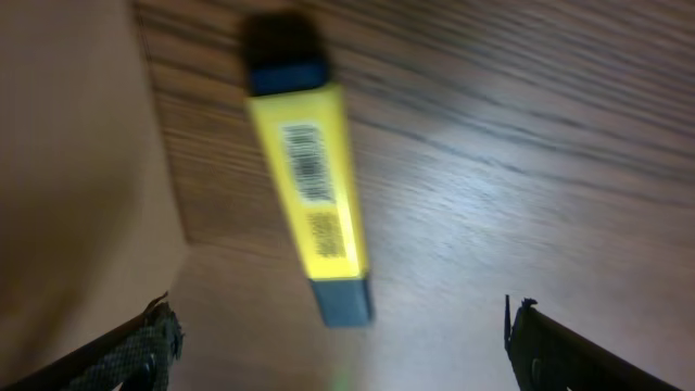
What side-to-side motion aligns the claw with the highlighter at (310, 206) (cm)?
It comes to 1.1 cm left.
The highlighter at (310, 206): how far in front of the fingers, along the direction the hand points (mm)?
About 33 mm, forward only.
